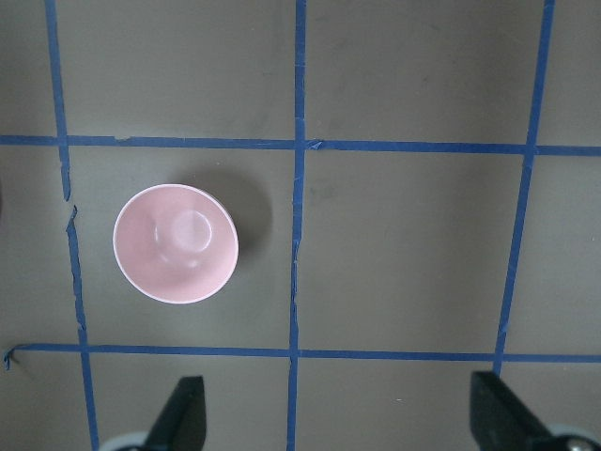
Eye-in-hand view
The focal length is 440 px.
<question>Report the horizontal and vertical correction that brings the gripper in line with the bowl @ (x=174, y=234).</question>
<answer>You'd go 15.1 cm left and 1.8 cm up.</answer>
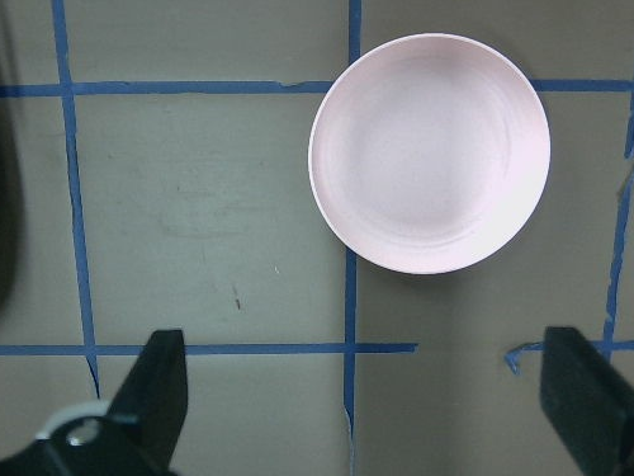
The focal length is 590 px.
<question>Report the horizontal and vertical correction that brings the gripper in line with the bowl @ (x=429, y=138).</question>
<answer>You'd go 7.3 cm right and 1.8 cm up.</answer>
